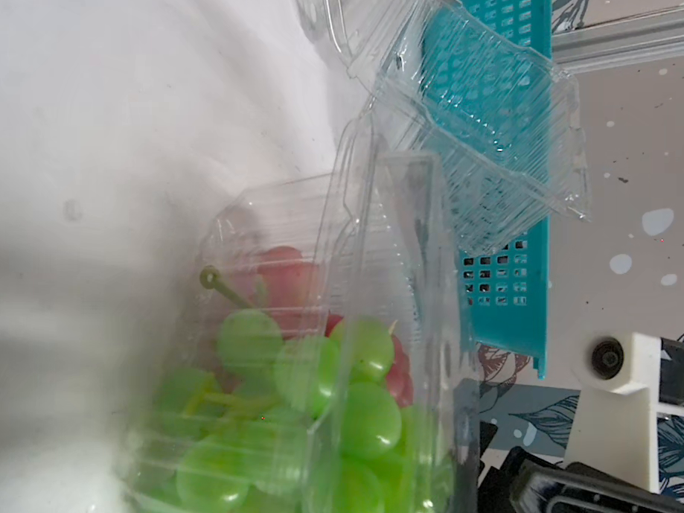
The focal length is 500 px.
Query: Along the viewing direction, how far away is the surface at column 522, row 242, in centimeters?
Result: I'd say 42.8 centimeters.
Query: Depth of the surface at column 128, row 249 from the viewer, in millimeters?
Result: About 127 millimeters from the camera.
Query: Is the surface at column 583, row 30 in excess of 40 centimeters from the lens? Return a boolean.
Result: true
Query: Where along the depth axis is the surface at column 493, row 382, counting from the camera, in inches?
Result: Looks like 28.7 inches.
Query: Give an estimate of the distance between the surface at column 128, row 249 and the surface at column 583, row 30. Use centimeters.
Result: I get 76.4 centimeters.
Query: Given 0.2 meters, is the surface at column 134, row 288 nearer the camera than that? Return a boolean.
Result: true
